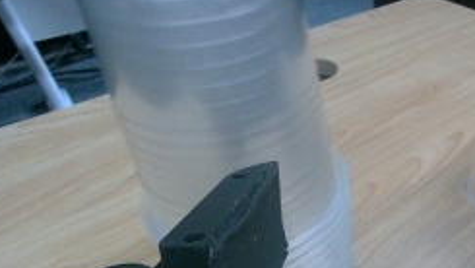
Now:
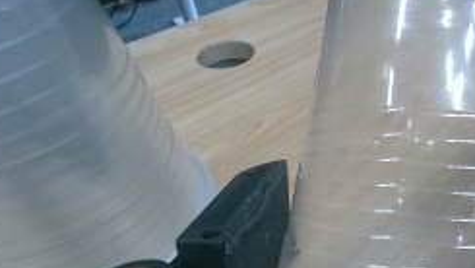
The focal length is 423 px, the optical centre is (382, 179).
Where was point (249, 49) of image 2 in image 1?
[332, 67]
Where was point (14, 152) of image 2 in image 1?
[248, 123]
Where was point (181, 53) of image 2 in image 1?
hidden
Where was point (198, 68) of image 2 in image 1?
hidden
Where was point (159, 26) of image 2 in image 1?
hidden
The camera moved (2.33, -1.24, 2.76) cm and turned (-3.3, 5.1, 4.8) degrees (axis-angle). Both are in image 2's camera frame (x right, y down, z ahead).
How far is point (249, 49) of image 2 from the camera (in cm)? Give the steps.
Match in image 1: (332, 67)
Lens distortion: small
With the camera's turn undone = (332, 67) rotated by (3.3, -5.1, -4.8) degrees = (282, 45)
Shift in x = 282 - 249 = 33 px
Pixels from centre = 282 - 382 = -100 px
Depth = (focal length · move right - pixels from centre · move ahead) / shift = (423 · 2.33 - (-100) · 2.76) / 33 = (985.59 - (-276)) / 33 = 1261.59 / 33 = 38.2 cm
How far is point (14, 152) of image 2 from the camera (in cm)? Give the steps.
Match in image 1: (248, 123)
Lens distortion: small
With the camera's turn undone = (248, 123) rotated by (3.3, -5.1, -4.8) degrees = (198, 109)
Shift in x = 198 - 14 = 184 px
Pixels from centre = 198 - 382 = -184 px
Depth = (focal length · move right - pixels from centre · move ahead) / shift = (423 · 2.33 - (-184) · 2.76) / 184 = (985.59 - (-507.84)) / 184 = 1493.43 / 184 = 8.1 cm
